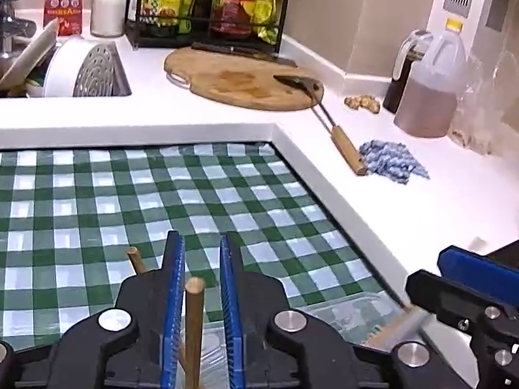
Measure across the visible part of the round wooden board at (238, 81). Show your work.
Real size ≈ 28.3 cm
Opposite edges: (165, 69), (301, 92)
Apparent size = √((301 − 165)² + (92 − 69)²) = 138 px
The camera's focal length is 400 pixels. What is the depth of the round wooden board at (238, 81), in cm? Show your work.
Distance from the camera = focal length × real size ÷ apparent size = 400 × 28.3 ÷ 138 = 82.0 cm
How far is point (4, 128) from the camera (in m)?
0.553
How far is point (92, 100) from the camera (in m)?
0.668
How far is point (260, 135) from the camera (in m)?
0.699
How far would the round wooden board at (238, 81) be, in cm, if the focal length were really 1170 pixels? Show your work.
Distance from the camera = focal length × real size ÷ apparent size = 1170 × 28.3 ÷ 138 = 239.9 cm
